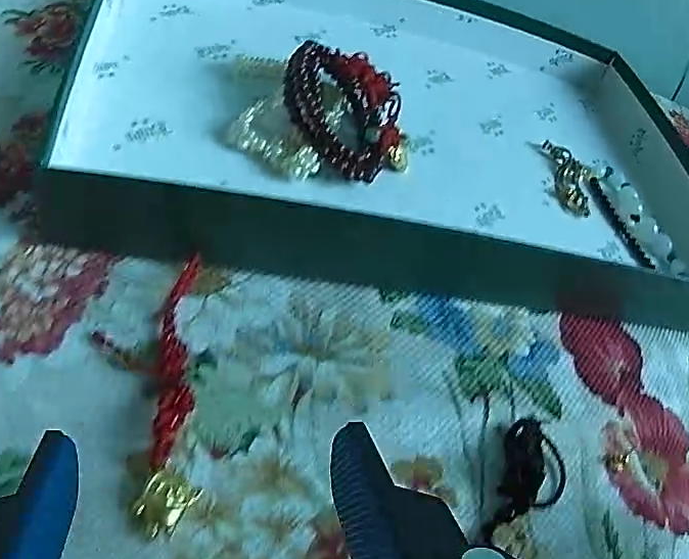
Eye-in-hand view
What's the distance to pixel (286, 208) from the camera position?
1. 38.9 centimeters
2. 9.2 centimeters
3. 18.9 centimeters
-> 3
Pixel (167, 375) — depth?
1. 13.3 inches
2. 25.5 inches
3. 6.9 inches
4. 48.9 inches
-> 3
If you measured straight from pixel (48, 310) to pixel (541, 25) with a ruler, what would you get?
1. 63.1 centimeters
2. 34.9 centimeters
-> 2
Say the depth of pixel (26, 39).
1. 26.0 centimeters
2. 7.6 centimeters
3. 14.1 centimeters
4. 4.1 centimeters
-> 1
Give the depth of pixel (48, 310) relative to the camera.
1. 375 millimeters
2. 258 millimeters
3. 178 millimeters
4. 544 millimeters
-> 3
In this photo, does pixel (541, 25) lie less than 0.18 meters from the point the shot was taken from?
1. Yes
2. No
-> 2
